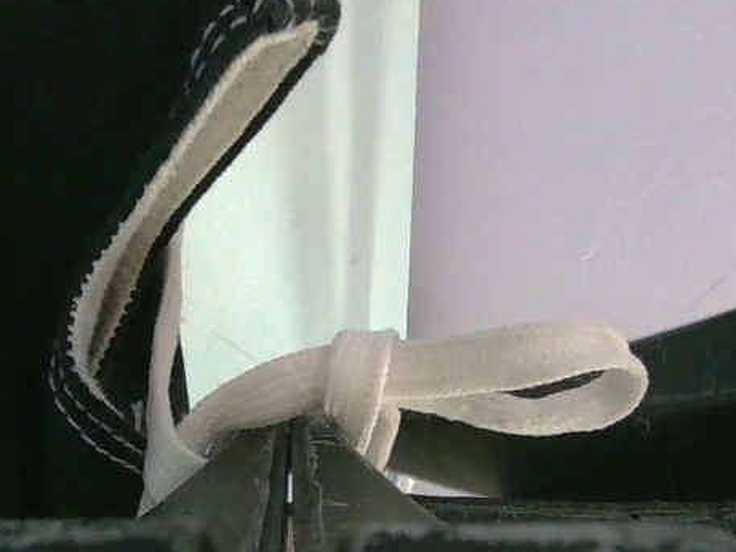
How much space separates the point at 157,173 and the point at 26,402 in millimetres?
38

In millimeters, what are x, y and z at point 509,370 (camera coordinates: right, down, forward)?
(22, 15, 112)

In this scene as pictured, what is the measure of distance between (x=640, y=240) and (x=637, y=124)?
0.11 meters

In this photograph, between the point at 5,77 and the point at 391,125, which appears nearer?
the point at 5,77

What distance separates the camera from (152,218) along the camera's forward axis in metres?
0.09

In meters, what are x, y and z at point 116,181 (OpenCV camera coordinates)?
(-0.031, -0.012, 0.083)

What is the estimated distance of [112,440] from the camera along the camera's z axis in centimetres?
9.7

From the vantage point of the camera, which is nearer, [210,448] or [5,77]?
[5,77]

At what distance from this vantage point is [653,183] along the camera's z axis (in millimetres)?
643

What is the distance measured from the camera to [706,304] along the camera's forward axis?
26.48 inches

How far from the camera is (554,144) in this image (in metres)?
0.65

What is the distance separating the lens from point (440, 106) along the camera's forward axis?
65.6cm

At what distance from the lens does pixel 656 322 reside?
68.8 centimetres

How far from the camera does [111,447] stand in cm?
9.8

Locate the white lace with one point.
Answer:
[482, 376]

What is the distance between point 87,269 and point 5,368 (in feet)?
0.06

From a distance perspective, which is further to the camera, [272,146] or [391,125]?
[391,125]
